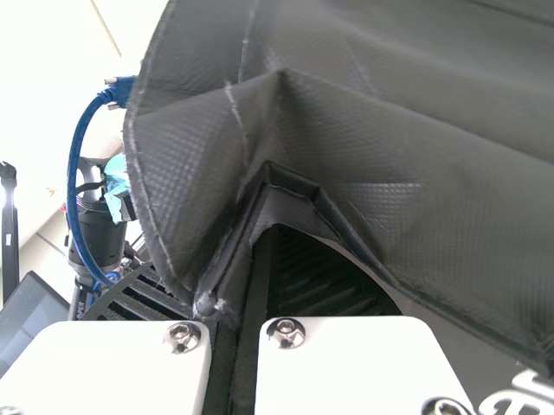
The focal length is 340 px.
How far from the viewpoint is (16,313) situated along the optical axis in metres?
0.590

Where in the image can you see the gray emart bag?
(415, 147)

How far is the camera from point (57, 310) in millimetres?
579
